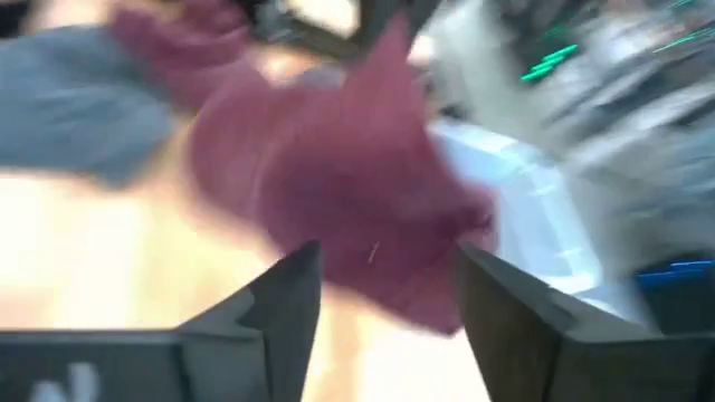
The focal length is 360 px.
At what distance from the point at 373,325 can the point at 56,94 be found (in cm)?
38.9

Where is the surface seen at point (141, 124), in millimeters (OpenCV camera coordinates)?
(-217, -77, 359)

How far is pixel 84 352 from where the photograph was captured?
0.108ft

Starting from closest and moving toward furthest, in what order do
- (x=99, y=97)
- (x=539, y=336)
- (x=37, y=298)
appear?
(x=539, y=336) → (x=37, y=298) → (x=99, y=97)

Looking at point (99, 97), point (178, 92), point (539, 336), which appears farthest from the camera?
point (178, 92)

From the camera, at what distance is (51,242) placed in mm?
306

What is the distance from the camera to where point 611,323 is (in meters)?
0.062

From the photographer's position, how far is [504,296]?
0.078 m

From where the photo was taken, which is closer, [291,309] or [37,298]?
[291,309]

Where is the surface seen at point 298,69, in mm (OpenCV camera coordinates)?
(-93, -204, 560)

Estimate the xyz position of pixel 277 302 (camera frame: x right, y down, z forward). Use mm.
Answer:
(-15, 18, 66)

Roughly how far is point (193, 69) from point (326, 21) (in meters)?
0.289

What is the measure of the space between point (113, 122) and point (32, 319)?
186 mm

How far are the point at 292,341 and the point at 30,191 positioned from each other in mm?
375

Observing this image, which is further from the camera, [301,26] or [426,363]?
[301,26]

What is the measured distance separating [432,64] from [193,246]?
0.571 metres

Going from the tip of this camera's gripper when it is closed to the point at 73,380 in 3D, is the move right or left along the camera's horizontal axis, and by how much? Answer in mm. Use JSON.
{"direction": "left", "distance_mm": 37}

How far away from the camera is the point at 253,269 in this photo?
1.226ft

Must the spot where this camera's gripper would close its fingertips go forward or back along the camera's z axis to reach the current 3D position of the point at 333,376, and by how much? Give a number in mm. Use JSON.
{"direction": "forward", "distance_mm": 247}

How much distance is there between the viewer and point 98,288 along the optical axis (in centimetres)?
30.5

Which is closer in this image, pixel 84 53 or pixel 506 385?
pixel 506 385

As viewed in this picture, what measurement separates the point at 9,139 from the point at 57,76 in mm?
72

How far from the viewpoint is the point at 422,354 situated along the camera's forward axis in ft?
1.359

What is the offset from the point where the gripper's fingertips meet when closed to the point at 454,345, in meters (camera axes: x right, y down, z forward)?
(0.106, 0.157, 0.331)

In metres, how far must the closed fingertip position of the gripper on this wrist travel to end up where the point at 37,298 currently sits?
0.323

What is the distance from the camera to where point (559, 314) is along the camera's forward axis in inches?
2.55

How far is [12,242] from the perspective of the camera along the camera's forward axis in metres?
0.294
